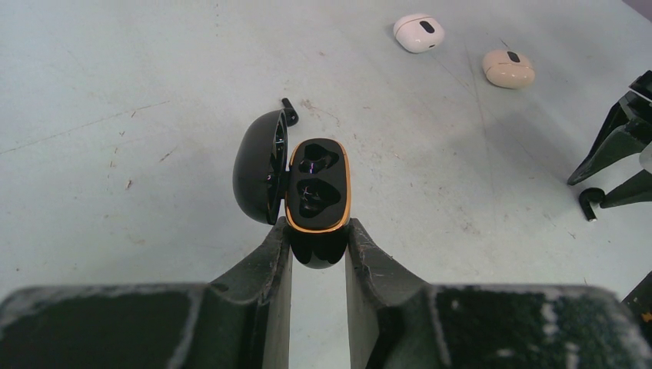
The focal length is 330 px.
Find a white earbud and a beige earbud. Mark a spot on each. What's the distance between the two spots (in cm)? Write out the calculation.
White earbud: at (418, 32), depth ~ 34.2 cm
Beige earbud: at (508, 68), depth ~ 34.3 cm
Offset in the image plane ~ 10.1 cm
Depth offset = 34.3 - 34.2 = 0.1 cm
Total distance = sqrt(offset in the image plane**2 + depth offset**2) = sqrt(10.1**2 + 0.1**2) = 10.1 cm
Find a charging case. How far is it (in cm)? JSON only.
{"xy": [317, 192], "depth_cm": 11.7}
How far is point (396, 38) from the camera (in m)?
0.355
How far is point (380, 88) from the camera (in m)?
0.320
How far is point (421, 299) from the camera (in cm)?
4.2
